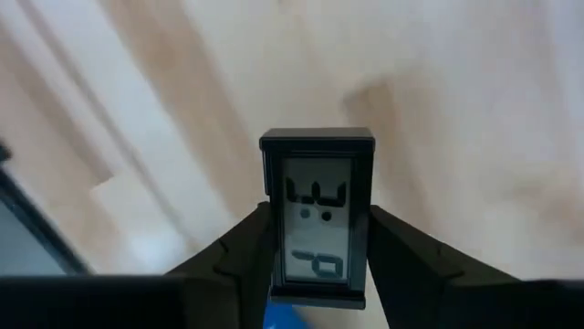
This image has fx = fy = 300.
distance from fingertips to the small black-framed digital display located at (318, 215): 0.5 inches
